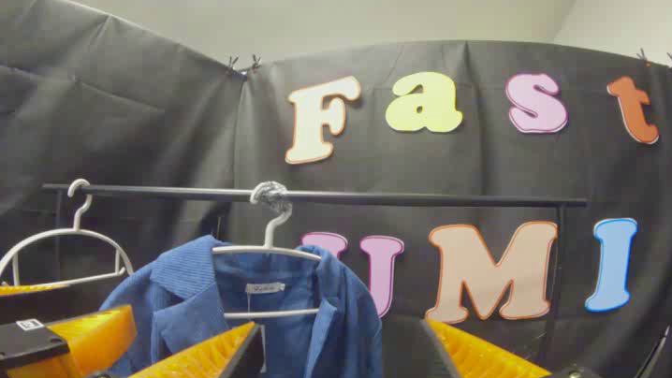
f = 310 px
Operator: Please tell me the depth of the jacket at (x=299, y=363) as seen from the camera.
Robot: It's 35.2 centimetres away.
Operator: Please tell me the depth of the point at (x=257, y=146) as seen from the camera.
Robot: It's 107.5 centimetres away.
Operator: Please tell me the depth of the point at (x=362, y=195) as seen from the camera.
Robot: It's 39.6 centimetres away.
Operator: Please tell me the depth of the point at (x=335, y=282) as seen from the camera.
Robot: It's 40.8 centimetres away.
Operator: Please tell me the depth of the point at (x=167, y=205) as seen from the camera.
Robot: It's 85.7 centimetres away.
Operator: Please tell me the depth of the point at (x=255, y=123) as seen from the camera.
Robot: It's 111.0 centimetres away.
